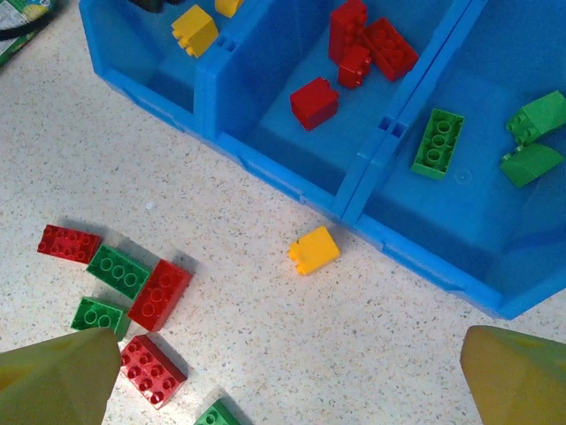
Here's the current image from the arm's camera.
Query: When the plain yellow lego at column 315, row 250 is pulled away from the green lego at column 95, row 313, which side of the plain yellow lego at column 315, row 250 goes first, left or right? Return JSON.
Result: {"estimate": "right"}
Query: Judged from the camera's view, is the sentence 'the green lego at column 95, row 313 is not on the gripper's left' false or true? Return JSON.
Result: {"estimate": "false"}
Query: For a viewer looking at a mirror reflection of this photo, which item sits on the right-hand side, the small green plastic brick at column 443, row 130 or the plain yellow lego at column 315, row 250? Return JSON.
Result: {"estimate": "the plain yellow lego"}
